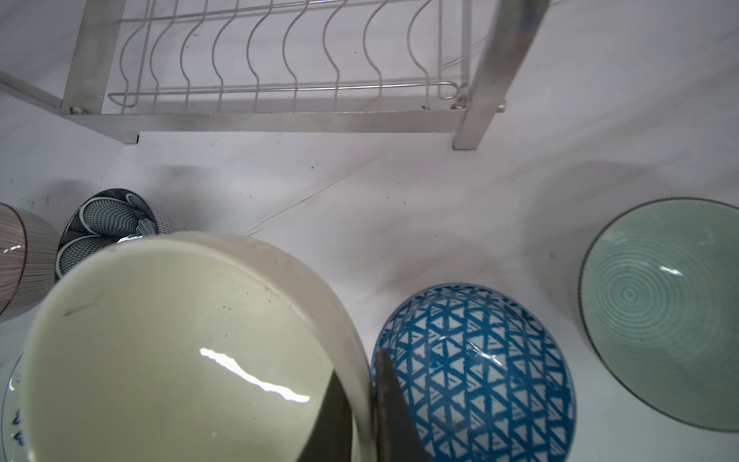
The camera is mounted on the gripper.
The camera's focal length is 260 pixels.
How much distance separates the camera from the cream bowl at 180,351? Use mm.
around 111 mm
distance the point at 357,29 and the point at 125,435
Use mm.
around 319 mm
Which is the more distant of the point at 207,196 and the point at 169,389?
the point at 207,196
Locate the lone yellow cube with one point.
I'd need a view that shows the lone yellow cube, and this one doesn't.
